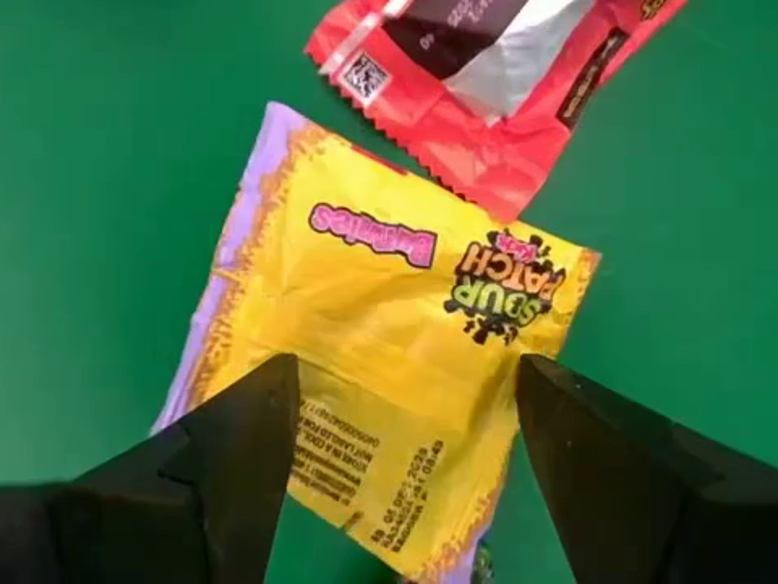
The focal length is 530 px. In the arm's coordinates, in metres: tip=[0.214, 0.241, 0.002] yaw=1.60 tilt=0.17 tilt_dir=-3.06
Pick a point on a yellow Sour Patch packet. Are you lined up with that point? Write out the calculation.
Yellow Sour Patch packet: pixel (373, 281)
Where the gripper would land: (414, 378)
Offset right in the picture: about -0.008 m
Offset up in the picture: about 0.021 m
Picture right, in the arm's axes = (cos(yaw), sin(yaw)) = (cos(1.60), sin(1.60)) = (-0.029, 1.000)
Picture up, in the arm's axes = (-sin(yaw), cos(yaw)) = (-1.000, -0.029)
Move = offset right * picture right + offset up * picture up = -0.008 * (-0.029, 1.000) + 0.021 * (-1.000, -0.029) = (-0.021, -0.009) m
Goal = tip + move = (0.214, 0.241) + (-0.021, -0.009) = (0.193, 0.232) m
Distance to move = sqrt((-0.021)^2 + (-0.009)^2) = 0.023 m
Lined up (within 0.02 m)? 0.023 >= 0.02, so no
